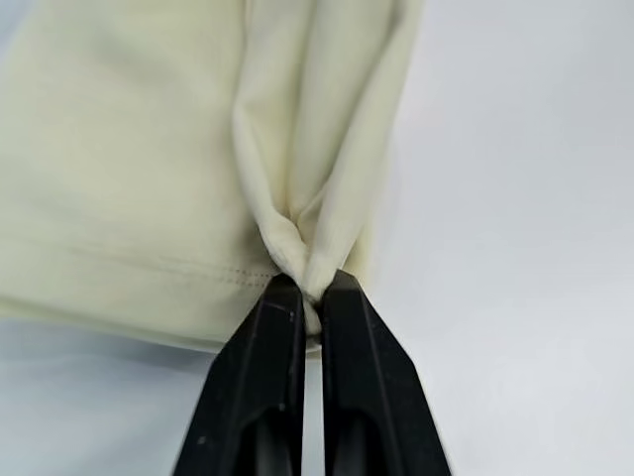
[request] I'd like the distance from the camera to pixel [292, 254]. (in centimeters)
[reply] Roughly 8.1 cm from the viewpoint.
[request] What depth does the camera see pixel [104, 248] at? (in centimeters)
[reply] The camera is 9.8 cm from pixel [104, 248].
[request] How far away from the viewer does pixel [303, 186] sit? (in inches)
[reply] That's 3.8 in.
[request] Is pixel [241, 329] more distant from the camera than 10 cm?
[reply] no
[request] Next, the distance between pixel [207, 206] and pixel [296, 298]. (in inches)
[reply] Close to 2.1 in.
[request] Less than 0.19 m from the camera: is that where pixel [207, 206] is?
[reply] yes
